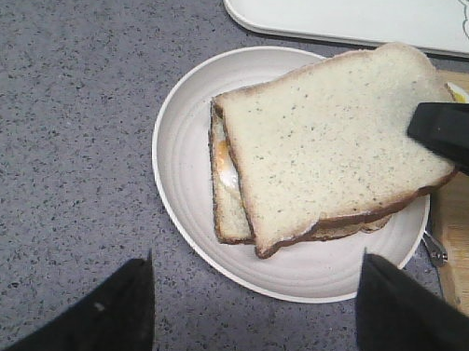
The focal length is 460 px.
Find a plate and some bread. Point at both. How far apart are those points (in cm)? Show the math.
Plate: pixel (306, 272), depth: about 30.4 cm
Bread: pixel (323, 153), depth: about 28.0 cm
Offset in the image plane: about 7.8 cm
Depth offset = 30.4 - 28.0 = 2.4 cm
Total distance = sqrt(offset in the image plane^2 + depth offset^2) = sqrt(7.8^2 + 2.4^2) = 8.2 cm
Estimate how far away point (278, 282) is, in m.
0.292
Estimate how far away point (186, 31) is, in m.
0.381
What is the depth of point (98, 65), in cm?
34.4
